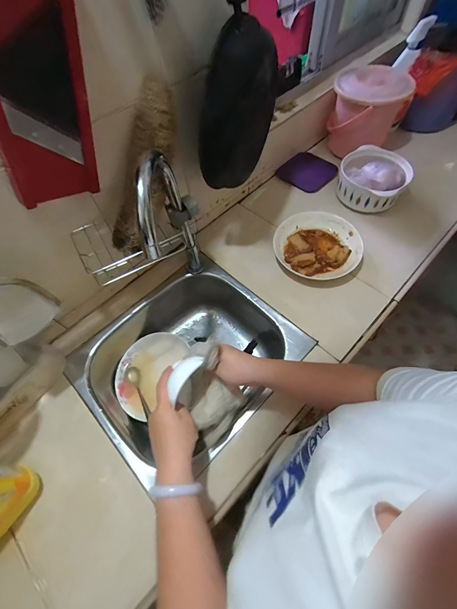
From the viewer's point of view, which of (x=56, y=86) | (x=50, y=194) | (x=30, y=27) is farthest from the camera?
(x=50, y=194)

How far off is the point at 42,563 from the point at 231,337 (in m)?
0.544

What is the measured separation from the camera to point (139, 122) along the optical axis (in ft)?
1.461

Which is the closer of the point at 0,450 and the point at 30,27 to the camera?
the point at 30,27

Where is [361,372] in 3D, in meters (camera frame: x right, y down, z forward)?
(0.193, 0.098, 0.401)

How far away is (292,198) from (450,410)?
75.9 cm

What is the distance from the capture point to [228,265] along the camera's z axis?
70.5cm

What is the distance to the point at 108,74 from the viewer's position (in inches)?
15.83

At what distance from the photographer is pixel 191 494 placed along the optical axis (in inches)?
14.27

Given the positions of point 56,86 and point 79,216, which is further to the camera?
point 79,216

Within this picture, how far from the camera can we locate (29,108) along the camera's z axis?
32.4cm

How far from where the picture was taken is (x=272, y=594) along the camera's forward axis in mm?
223

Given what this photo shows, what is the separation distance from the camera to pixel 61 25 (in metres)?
0.290

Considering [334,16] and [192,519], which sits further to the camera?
[334,16]

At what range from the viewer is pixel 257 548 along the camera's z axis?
10.64 inches

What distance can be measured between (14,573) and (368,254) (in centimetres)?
91.3

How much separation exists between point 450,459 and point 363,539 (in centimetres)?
8.9

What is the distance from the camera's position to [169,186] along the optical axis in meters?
0.480

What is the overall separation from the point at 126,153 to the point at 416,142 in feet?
3.506

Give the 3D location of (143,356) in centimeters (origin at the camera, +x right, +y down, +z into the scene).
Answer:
(-21.8, 13.3, 71.0)

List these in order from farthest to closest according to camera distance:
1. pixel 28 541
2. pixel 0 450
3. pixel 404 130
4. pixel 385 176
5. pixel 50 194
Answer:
pixel 404 130 → pixel 385 176 → pixel 0 450 → pixel 28 541 → pixel 50 194

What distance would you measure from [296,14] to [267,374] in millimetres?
2762

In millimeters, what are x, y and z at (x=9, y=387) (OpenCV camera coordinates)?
(-404, 154, 508)
